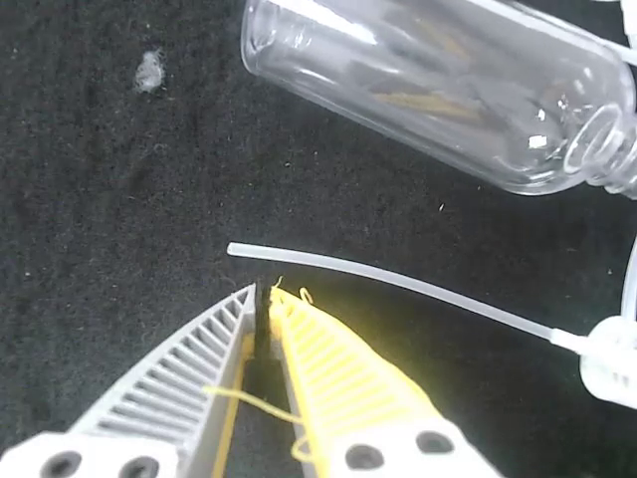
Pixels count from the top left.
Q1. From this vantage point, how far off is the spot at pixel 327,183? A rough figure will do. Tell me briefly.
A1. Roughly 6 inches from the viewpoint.

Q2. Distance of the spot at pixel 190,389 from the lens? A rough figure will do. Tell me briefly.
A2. Estimated at 4 inches.

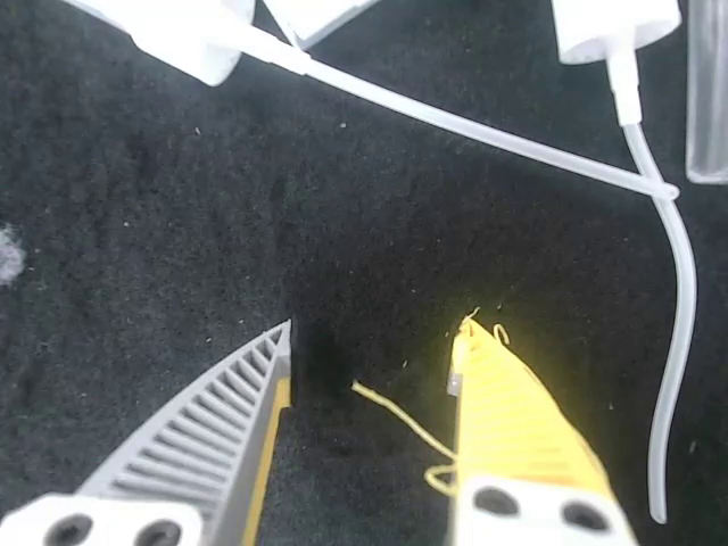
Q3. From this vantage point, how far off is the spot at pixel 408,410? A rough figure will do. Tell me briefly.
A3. Roughly 5 inches from the viewpoint.

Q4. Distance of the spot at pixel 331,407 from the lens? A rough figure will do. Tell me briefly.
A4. Estimated at 5 inches.

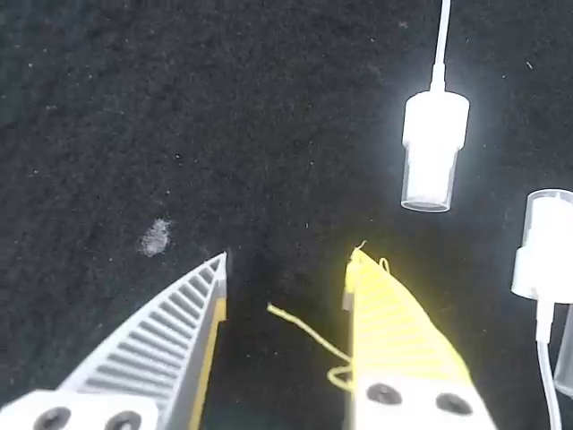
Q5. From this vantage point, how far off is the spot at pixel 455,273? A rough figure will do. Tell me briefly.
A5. Roughly 6 inches from the viewpoint.

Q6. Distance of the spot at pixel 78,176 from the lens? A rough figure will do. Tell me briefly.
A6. Estimated at 6 inches.

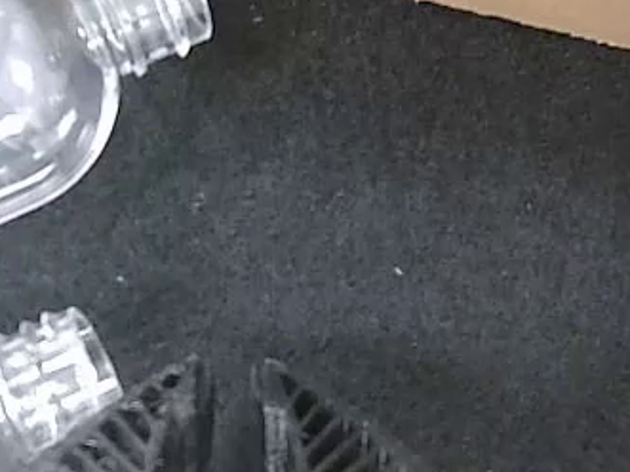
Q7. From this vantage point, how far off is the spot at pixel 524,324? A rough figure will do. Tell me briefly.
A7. Roughly 6 inches from the viewpoint.

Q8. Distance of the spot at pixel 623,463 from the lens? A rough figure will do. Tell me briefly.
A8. Estimated at 6 inches.

